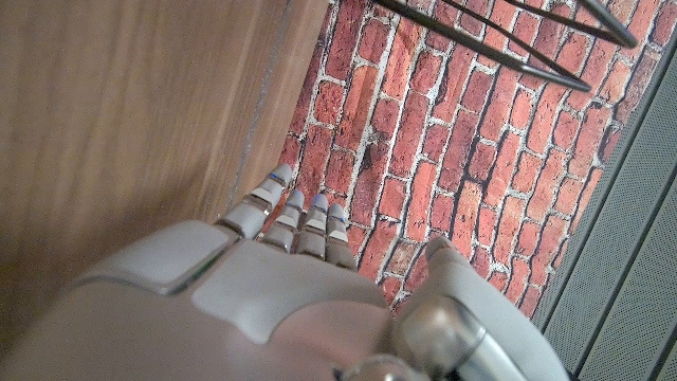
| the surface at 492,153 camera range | 614 mm |
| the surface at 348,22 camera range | 529 mm |
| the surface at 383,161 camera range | 567 mm |
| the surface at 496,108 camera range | 600 mm |
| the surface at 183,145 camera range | 160 mm |
